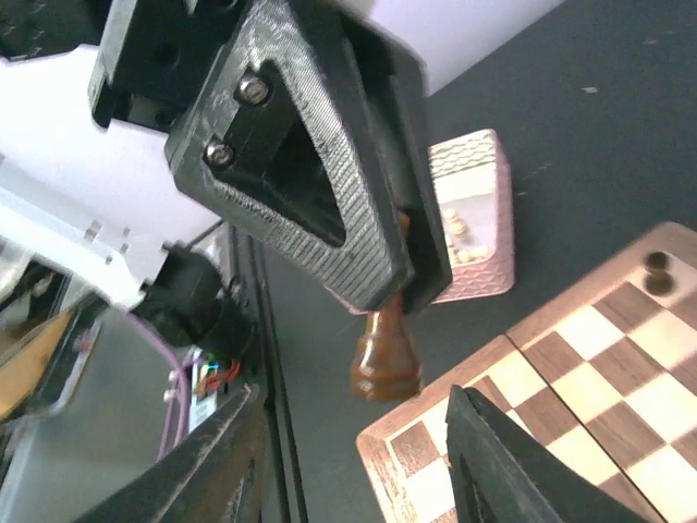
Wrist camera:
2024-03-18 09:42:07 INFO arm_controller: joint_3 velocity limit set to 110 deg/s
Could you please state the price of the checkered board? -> The price of the board cannot be determined from the photo.
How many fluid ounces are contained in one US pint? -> One US pint contains 16 US fluid ounces.
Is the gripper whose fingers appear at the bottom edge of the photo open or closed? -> The gripper at the bottom edge is open.
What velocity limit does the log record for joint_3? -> The log records a velocity limit of 110 deg/s for joint_3.
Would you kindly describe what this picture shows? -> The picture shows a dark work surface with a checkered wooden board, a pink woven container holding small pale pieces, and a black robotic gripper holding a brown wooden piece, with robotic equipment in the background.
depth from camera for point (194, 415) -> I'd say 489 mm.
